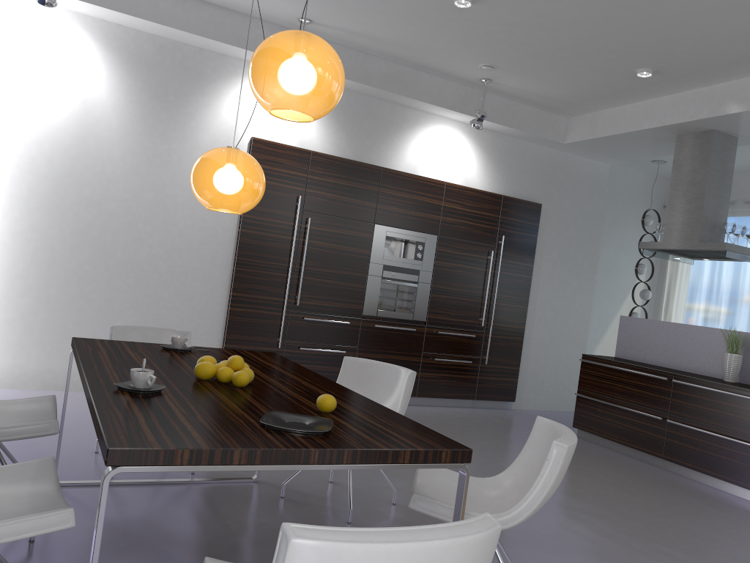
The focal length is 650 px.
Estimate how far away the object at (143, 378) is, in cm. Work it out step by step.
Edges: (130, 377), (156, 377)
Actual span ≈ 9.3 cm
Span in the image = 156 - 130 = 26 px
Depth = focal length * actual span / span in the image = 650 * 9.3 / 26 = 232.5 cm
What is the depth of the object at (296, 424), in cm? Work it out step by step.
Edges: (260, 418), (331, 428)
Actual span ≈ 23.5 cm
Span in the image = sqrt((331 - 260)^2 + (428 - 418)^2) = 72 px
Depth = focal length * actual span / span in the image = 650 * 23.5 / 72 = 212.2 cm
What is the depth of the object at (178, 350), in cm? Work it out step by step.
Edges: (160, 346), (193, 348)
Actual span ≈ 18.0 cm
Span in the image = sqrt((193 - 160)^2 + (348 - 346)^2) = 33 px
Depth = focal length * actual span / span in the image = 650 * 18.0 / 33 = 354.5 cm
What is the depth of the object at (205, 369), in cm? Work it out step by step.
Edges: (194, 370), (216, 370)
Actual span ≈ 9.5 cm
Span in the image = 216 - 194 = 22 px
Depth = focal length * actual span / span in the image = 650 * 9.5 / 22 = 280.7 cm
